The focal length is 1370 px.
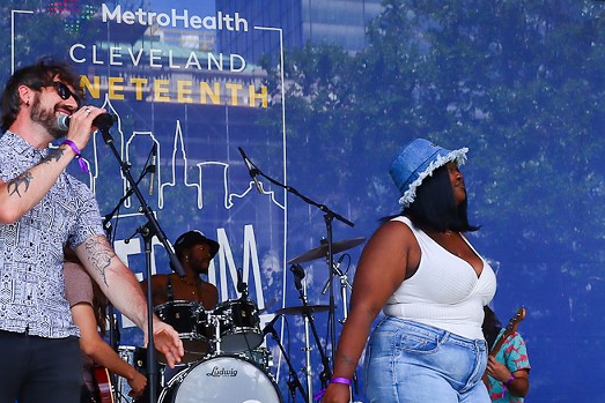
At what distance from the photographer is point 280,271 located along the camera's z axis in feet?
30.2

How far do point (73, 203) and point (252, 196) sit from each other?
485 centimetres

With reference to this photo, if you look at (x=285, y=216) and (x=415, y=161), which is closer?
(x=415, y=161)

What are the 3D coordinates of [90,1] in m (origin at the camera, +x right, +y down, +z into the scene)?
(-1.39, -1.31, 9.14)

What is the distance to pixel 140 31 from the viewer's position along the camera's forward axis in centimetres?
923

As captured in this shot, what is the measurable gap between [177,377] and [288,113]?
287 centimetres

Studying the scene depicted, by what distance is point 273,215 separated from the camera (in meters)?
9.28

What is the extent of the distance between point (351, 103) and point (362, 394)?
2.03 meters

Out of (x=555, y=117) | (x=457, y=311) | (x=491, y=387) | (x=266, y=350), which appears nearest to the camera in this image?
(x=457, y=311)

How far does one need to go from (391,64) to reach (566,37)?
1354 mm

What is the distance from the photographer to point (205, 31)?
9346mm

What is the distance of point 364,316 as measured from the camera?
401 centimetres

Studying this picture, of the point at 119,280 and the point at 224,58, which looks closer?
the point at 119,280

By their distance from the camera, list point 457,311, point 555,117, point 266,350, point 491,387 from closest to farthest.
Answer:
point 457,311 → point 491,387 → point 266,350 → point 555,117

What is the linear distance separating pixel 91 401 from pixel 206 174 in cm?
388

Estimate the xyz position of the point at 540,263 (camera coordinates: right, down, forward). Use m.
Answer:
(1.68, 0.44, 9.66)

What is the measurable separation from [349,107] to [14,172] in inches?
218

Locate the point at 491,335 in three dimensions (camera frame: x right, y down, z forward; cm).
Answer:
(94, 67, 685)

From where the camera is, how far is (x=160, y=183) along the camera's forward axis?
357 inches

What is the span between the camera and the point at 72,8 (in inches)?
358

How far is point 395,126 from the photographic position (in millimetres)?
9590

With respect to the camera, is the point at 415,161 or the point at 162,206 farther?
the point at 162,206

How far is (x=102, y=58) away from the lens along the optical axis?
30.0 ft
